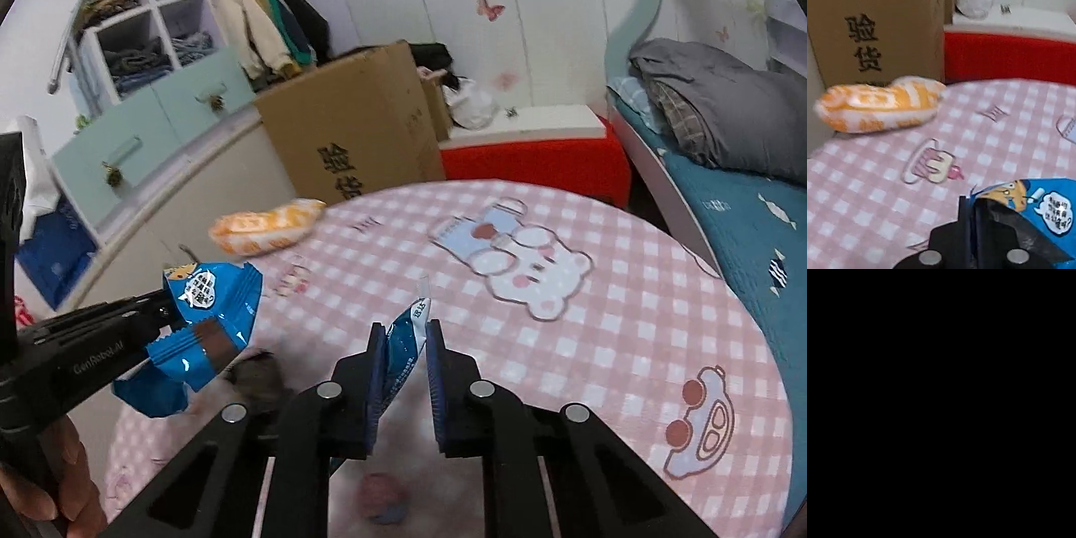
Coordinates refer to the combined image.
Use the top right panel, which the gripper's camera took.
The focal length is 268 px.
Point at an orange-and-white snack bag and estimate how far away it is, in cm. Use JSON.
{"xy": [879, 109], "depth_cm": 24.2}
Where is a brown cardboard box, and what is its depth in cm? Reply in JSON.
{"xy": [875, 19], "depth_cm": 75.7}
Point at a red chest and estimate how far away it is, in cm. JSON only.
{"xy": [1019, 54], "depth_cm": 120.4}
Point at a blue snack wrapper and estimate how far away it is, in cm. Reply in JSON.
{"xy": [1058, 219], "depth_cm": 10.5}
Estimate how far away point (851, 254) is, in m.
0.182
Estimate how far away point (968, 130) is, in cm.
27.7
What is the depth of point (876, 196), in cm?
22.0
